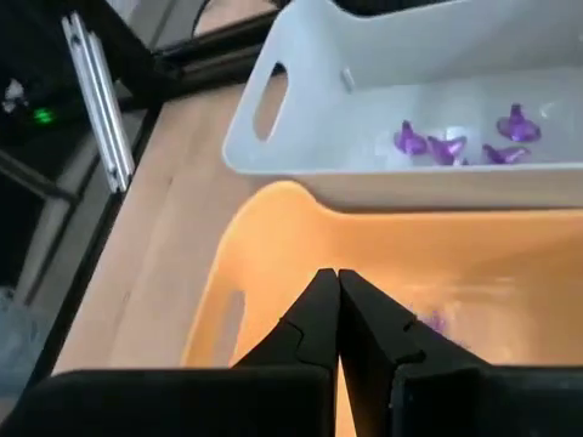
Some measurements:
- Which object has the greater depth, the spot at (137, 50) or the spot at (276, 319)?
- The spot at (137, 50).
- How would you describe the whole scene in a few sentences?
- Two plastic trays with handle cutouts sit next to each other on a light wooden surface, one orange and one pale grey. Several small, shiny purple pieces lie in the grey tray, and something purple is partly hidden behind the black gripper over the orange one. Dark frame bars and a small green light can be seen off to the left.
- Answer this for the image: the point at (442, 153) closer to the camera than the spot at (197, 32)?
- Yes.
- What's the camera's distance to the spot at (243, 153), in centimeters?
- 20.8 cm.
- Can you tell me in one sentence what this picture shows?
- A black gripper reaches over an orange tray on a wooden surface, with a pale grey tray holding small shiny purple objects just behind it.
- Looking at this photo, what's the depth of the orange tray at (539, 279), in centimeters?
- 17.8 cm.
